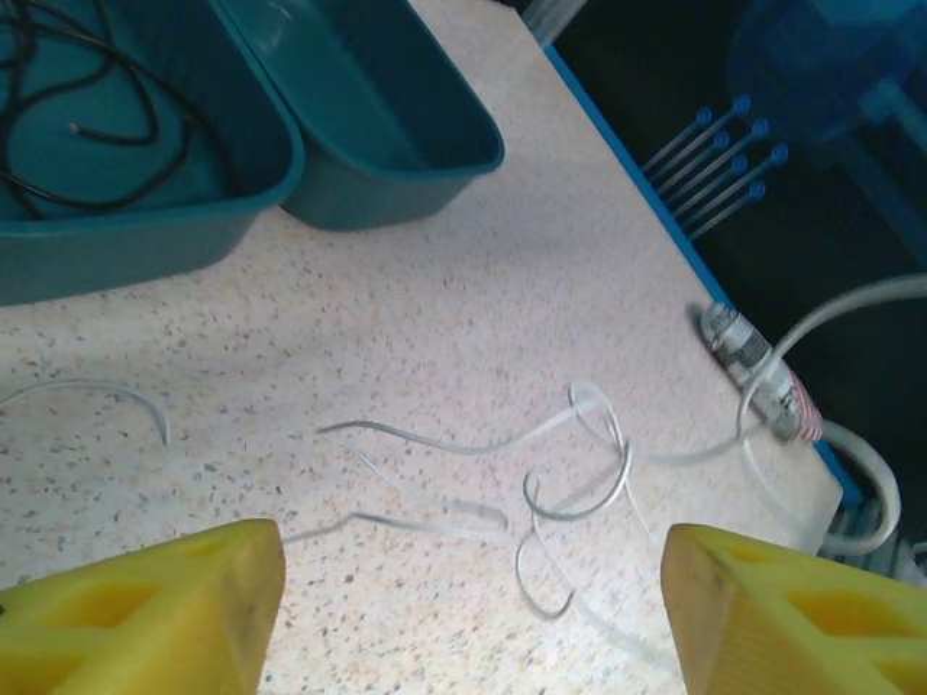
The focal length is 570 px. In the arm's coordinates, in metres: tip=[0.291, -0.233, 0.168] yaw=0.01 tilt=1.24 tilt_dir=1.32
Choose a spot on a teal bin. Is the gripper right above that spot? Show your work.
Teal bin: pixel (397, 129)
Going straight down, the gripper lands at: (204, 676)
Error right in the picture ≈ 0.031 m
Error up in the picture ≈ 0.356 m
Picture right, in the arm's axes = (cos(yaw), sin(yaw)) = (cos(0.01), sin(0.01)) = (1.000, 0.010)
Picture up, in the arm's axes = (-sin(yaw), cos(yaw)) = (-0.010, 1.000)
Move = error right × picture right + error up × picture up = 0.031 × (1.000, 0.010) + 0.356 × (-0.010, 1.000) = (0.027, 0.356) m
Target = tip + move = (0.291, -0.233) + (0.027, 0.356) = (0.318, 0.123) m
Distance to move = √(0.027² + 0.356²) = 0.357 m
Lined up (within 0.02 m)? 0.357 ≥ 0.02, so no
